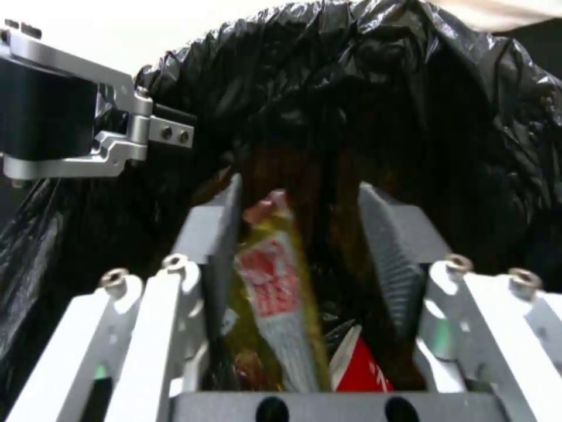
(1) From where the camera stands, is pixel (81, 20) or pixel (318, 21) closer?
Solution: pixel (318, 21)
(2) Guess how far pixel (315, 65) is from the lens. [mm] Number only.
Solution: 160
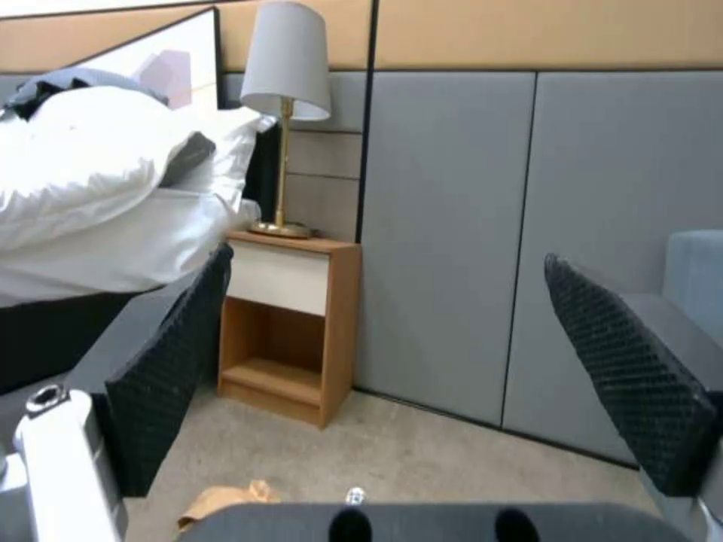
(3) Guess how far the lamp at pixel (285, 112) is from the lens. [mm] Number only.
Solution: 1197
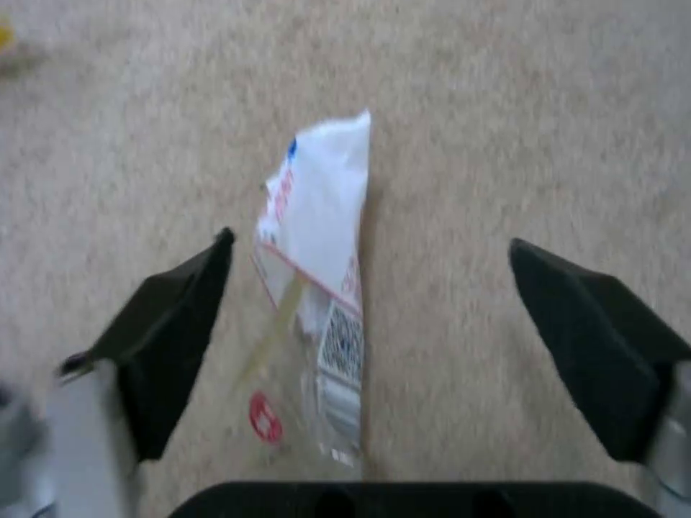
(4) Guess how far pixel (638, 429) is from the lens. [mm] Number only.
Solution: 76
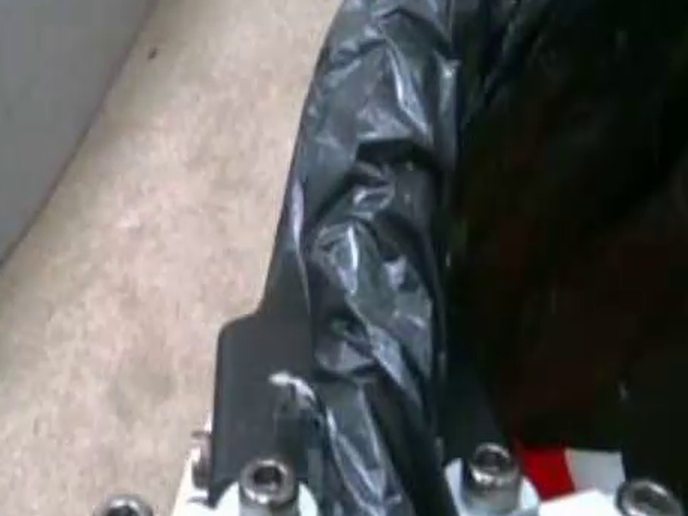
(5) Guess how far pixel (133, 362) is from the lens. [mm] Number only.
Solution: 487
